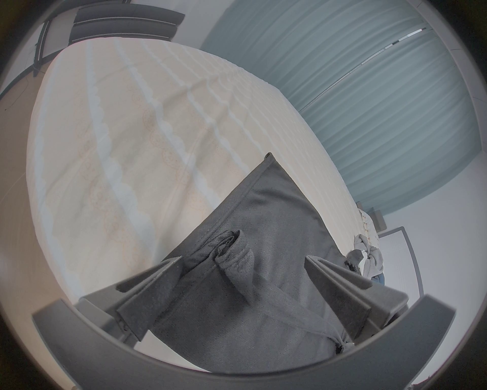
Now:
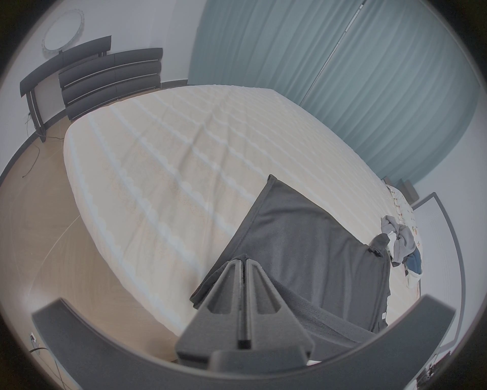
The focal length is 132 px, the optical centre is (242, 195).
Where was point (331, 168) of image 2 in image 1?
[321, 174]
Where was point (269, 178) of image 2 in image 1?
[268, 156]
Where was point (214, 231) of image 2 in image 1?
[189, 194]
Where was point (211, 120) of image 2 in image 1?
[215, 81]
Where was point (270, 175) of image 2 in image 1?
[269, 153]
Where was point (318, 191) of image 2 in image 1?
[309, 189]
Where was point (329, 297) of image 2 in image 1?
[313, 307]
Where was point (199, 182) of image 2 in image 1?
[185, 128]
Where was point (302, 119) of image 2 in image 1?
[300, 123]
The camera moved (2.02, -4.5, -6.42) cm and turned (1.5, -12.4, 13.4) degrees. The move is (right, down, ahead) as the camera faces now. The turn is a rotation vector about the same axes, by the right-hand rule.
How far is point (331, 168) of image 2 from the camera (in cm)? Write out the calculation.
Same point in image 1: (321, 174)
Lens distortion: too large to triangulate
Estimated depth ~ 48.0 cm
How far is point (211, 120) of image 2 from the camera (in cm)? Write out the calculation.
Same point in image 1: (215, 81)
Lens distortion: too large to triangulate
Estimated depth ~ 36.5 cm
